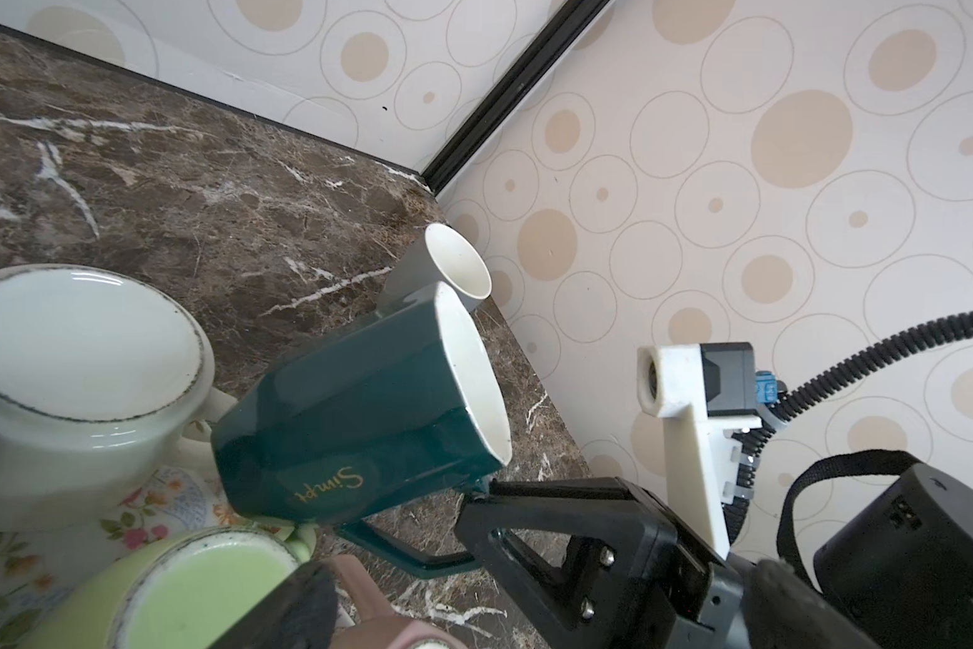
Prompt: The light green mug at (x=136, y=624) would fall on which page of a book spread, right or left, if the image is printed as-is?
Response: Left.

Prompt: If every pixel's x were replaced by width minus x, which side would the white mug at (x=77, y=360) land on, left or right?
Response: Right.

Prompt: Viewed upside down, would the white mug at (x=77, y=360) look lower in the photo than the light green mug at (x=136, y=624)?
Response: Yes.

